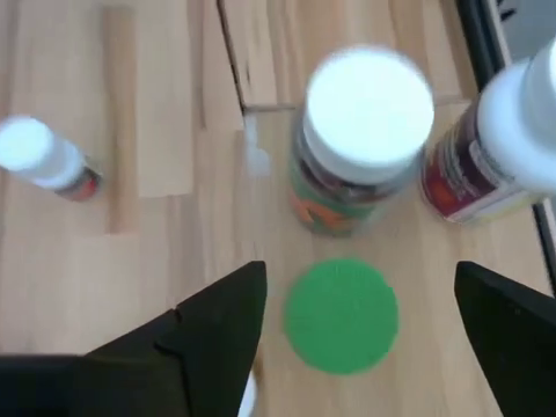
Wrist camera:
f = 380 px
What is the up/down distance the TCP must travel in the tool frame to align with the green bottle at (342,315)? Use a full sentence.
The vertical component of the green bottle at (342,315)'s offset from the gripper axis, in the wrist image, is 3.0 centimetres down.

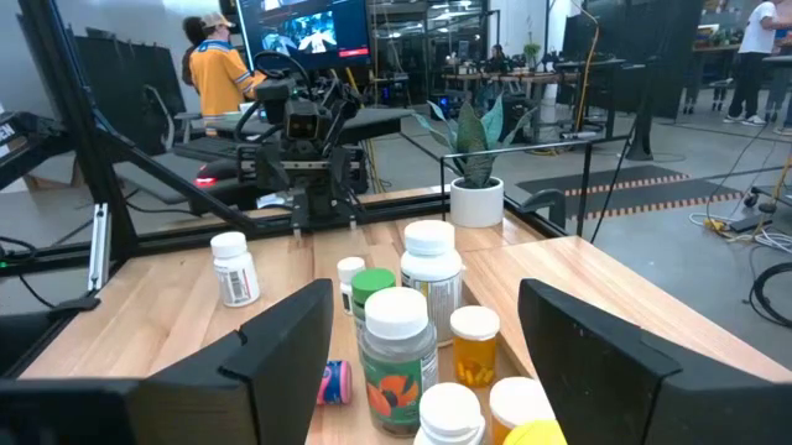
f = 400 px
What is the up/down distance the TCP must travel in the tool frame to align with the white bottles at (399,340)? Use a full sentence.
The vertical component of the white bottles at (399,340)'s offset from the gripper axis, in the wrist image, is 13.1 centimetres down.

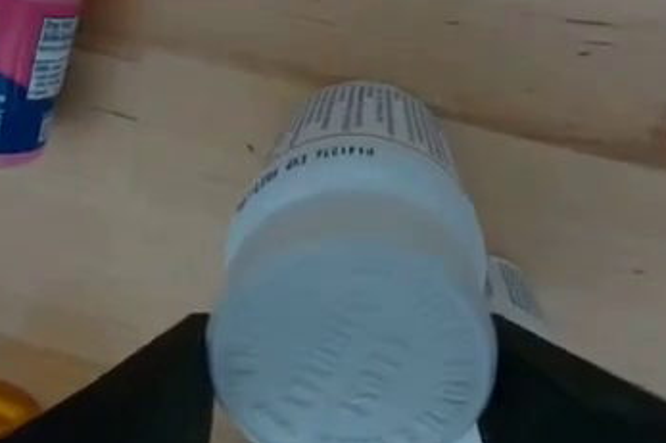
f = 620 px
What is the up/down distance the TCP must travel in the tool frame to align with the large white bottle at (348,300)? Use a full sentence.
The vertical component of the large white bottle at (348,300)'s offset from the gripper axis, in the wrist image, is 1.8 centimetres up.

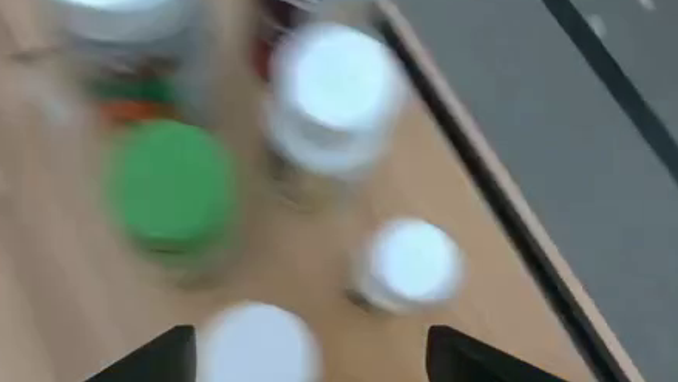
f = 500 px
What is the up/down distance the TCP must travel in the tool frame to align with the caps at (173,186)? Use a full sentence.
The vertical component of the caps at (173,186)'s offset from the gripper axis, in the wrist image, is 1.8 centimetres up.

